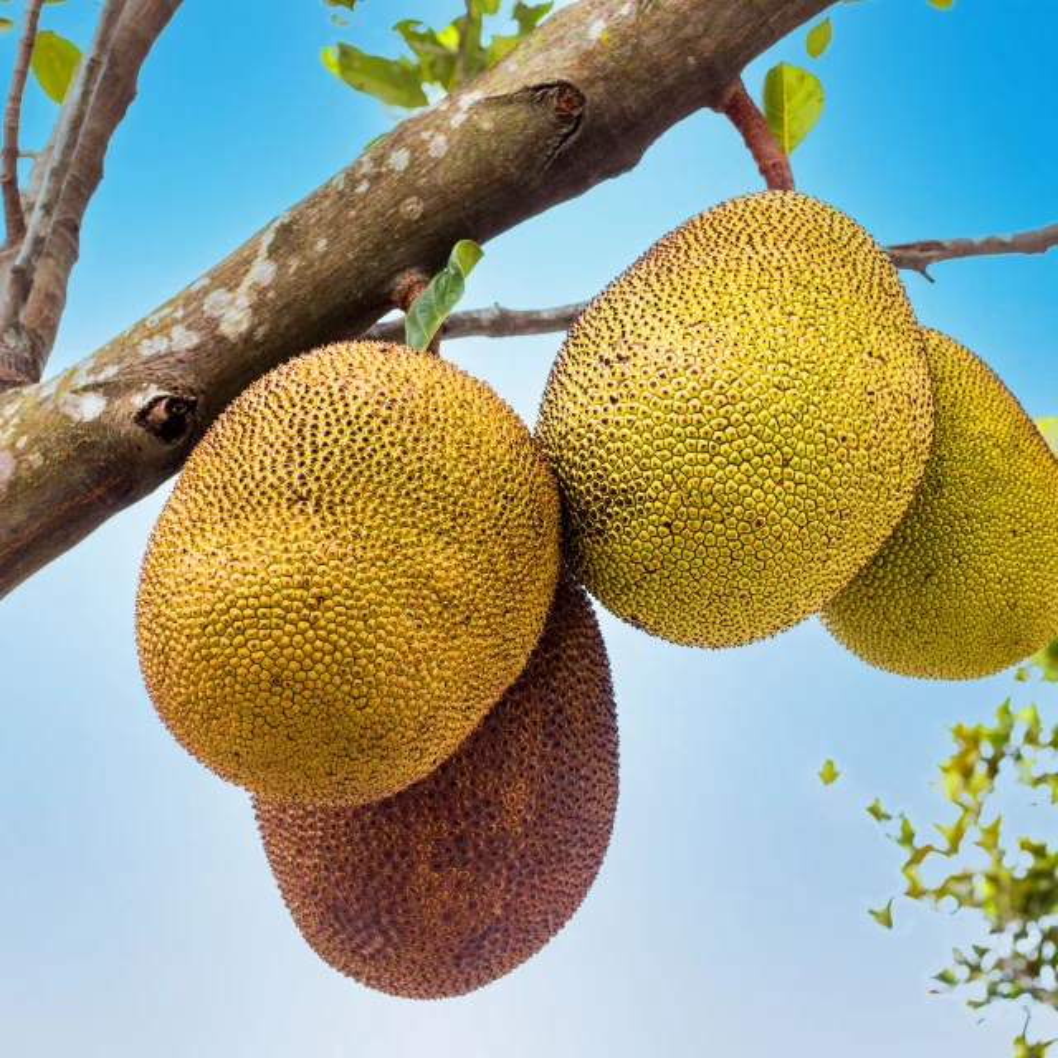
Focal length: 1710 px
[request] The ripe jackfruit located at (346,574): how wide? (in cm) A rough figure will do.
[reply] 30cm
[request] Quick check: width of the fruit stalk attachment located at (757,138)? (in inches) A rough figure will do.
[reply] 1in
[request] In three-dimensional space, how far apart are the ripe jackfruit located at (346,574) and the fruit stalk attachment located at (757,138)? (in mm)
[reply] 600mm
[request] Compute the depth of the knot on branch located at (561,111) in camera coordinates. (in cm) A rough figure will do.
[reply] 130cm
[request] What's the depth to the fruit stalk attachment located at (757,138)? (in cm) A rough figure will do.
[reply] 144cm
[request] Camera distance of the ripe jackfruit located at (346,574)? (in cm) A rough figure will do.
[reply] 107cm
